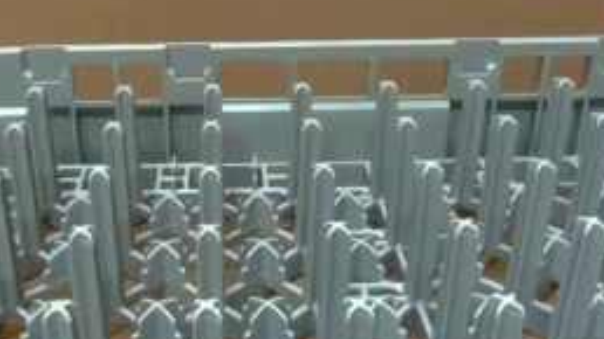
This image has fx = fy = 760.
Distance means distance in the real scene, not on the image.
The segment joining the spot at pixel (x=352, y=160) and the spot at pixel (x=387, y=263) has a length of 97 millimetres.
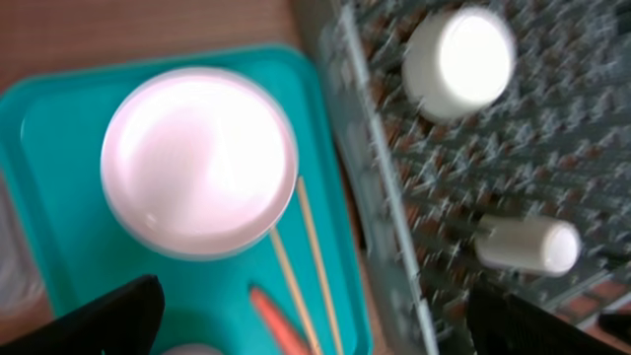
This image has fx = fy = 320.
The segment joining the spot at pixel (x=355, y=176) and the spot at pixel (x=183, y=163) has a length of 180 millimetres.
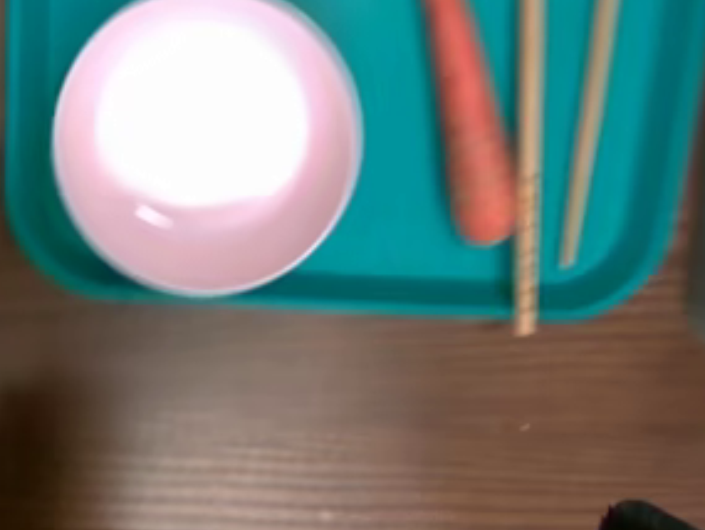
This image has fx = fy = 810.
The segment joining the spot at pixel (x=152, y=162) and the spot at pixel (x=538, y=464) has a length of 246 millimetres.
